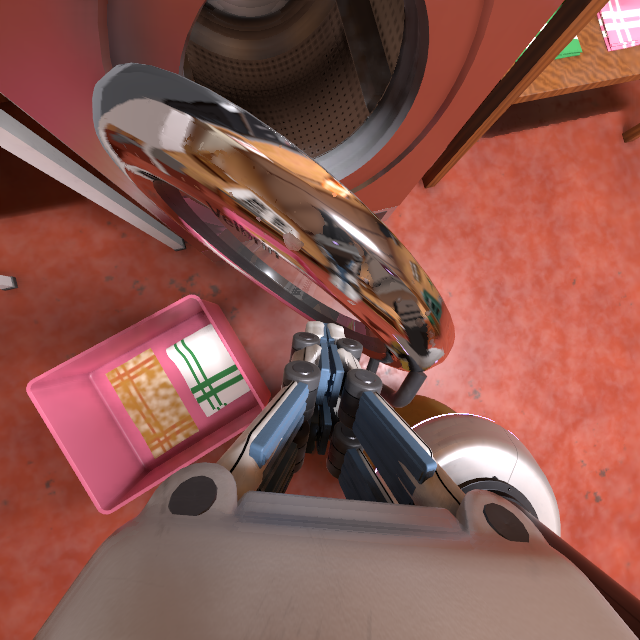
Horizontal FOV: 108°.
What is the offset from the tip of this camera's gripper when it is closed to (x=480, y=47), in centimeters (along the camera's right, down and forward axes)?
(20.2, -37.3, 14.4)

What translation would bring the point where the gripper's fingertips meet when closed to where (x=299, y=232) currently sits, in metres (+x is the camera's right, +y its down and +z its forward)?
(-0.011, -0.074, -0.028)

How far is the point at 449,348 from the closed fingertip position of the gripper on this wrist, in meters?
0.123

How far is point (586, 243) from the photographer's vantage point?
34.87 inches

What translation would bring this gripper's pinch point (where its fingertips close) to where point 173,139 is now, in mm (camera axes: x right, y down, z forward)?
(-74, -120, -30)

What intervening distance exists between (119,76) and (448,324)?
252mm

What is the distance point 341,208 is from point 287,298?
1.283 feet

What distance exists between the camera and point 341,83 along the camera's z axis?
0.539 metres

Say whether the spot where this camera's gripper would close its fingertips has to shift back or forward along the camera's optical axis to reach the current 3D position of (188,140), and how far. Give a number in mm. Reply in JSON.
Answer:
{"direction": "back", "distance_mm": 33}

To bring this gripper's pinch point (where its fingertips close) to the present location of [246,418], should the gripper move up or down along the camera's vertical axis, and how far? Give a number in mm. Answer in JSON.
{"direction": "down", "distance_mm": 250}

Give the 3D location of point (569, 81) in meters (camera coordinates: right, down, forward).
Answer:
(0.606, -0.580, 0.559)

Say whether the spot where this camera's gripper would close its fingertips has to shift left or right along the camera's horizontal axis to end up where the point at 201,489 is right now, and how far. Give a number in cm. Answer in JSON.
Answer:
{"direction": "left", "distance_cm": 2.2}

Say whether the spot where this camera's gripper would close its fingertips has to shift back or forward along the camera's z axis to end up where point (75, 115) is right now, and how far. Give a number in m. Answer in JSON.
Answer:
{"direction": "forward", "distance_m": 0.097}

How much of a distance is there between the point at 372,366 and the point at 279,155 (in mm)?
347

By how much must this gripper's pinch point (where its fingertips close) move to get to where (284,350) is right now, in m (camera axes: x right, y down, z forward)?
(-0.117, 0.072, 0.615)

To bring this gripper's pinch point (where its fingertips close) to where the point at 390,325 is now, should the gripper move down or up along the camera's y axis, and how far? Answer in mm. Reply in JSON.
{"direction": "up", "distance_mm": 26}

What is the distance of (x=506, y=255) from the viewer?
85.2cm

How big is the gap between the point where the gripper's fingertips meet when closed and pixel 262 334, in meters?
0.639

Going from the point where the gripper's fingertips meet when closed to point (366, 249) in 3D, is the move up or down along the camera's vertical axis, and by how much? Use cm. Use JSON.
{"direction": "up", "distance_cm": 6.6}

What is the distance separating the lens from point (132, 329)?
1.878 feet
